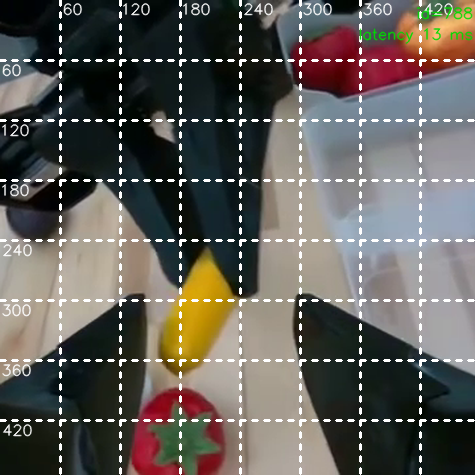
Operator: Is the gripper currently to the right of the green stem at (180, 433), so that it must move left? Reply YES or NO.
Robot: YES
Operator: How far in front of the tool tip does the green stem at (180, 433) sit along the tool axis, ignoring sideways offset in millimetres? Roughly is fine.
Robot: 117 mm
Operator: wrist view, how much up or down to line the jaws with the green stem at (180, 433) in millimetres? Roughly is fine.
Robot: down 152 mm
